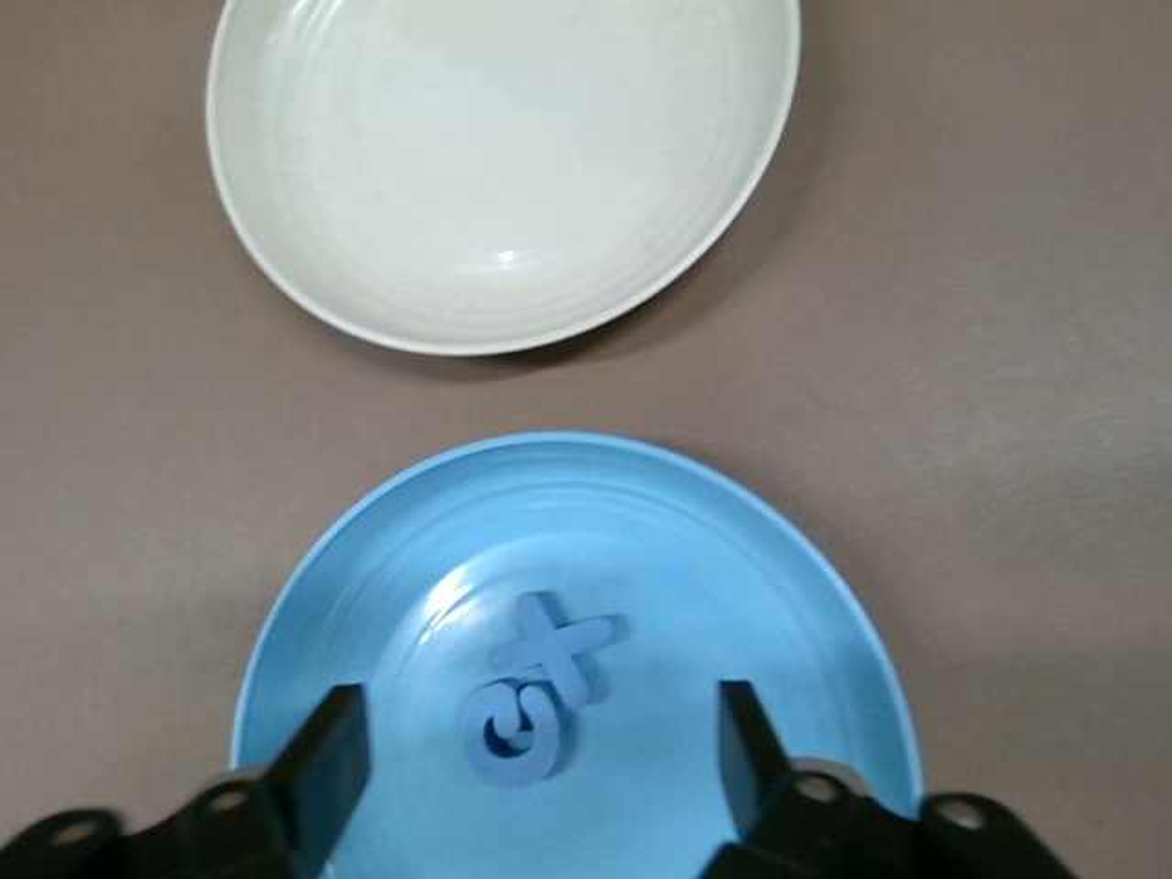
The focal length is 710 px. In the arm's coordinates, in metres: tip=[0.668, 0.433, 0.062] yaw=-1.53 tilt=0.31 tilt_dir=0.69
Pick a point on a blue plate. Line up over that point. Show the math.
Blue plate: pixel (539, 603)
Spot straight below the gripper: (585, 662)
Error right in the picture ≈ -0.015 m
Error up in the picture ≈ 0.017 m
Picture right, in the arm's axes = (cos(yaw), sin(yaw)) = (cos(-1.53), sin(-1.53)) = (0.041, -0.999)
Picture up, in the arm's axes = (-sin(yaw), cos(yaw)) = (0.999, 0.041)
Move = error right × picture right + error up × picture up = -0.015 × (0.041, -0.999) + 0.017 × (0.999, 0.041) = (0.016, 0.016) m
Target = tip + move = (0.668, 0.433) + (0.016, 0.016) = (0.684, 0.449) m
Distance to move = √(0.016² + 0.016²) = 0.023 m
Lined up before the move (within 0.02 m)? 0.023 ≥ 0.02, so no
